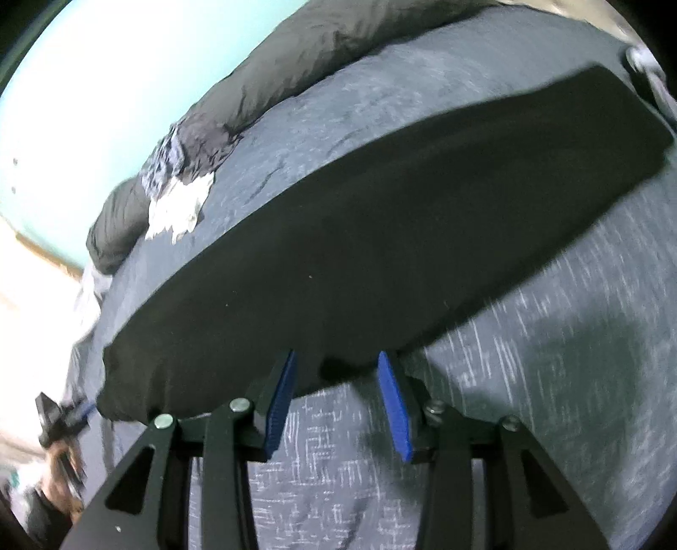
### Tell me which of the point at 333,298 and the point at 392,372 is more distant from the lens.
the point at 333,298

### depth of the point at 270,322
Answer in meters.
0.175 metres

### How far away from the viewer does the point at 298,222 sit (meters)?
0.187 metres

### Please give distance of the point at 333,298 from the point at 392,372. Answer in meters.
0.069 metres

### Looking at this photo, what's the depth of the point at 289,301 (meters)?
0.172 metres

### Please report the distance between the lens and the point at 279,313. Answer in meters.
0.174 metres

